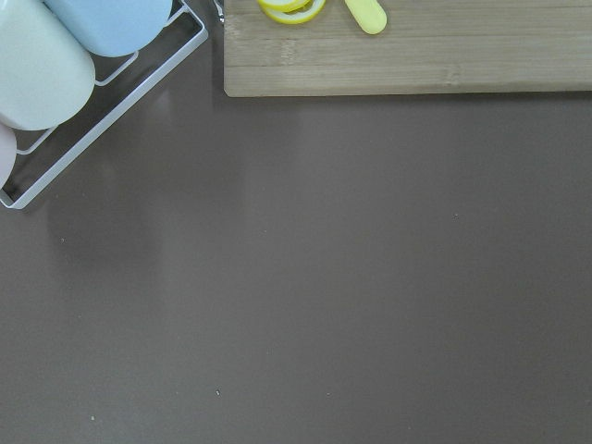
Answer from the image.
[request] Determine the distance from point 405,366 to point 359,34.
A) 117.6 centimeters B) 57.1 centimeters C) 13.5 centimeters D) 27.7 centimeters
[reply] D
[request] How far is point 201,133 to point 169,169?
A) 0.4 centimeters B) 1.9 centimeters C) 4.1 centimeters D) 0.9 centimeters
[reply] C
[request] Report the depth value at point 579,109.
A) 58.0 centimeters B) 35.9 centimeters
[reply] B
[request] please estimate depth for point 405,366
A) 35.9 centimeters B) 57.1 centimeters C) 22.5 centimeters
[reply] A
[request] What depth does the camera see point 169,169 at?
A) 14.2 centimeters B) 37.3 centimeters C) 8.8 centimeters D) 23.0 centimeters
[reply] B
[request] How far does point 359,34 lie from the point of view of this shot?
A) 17.9 centimeters B) 35.3 centimeters
[reply] B
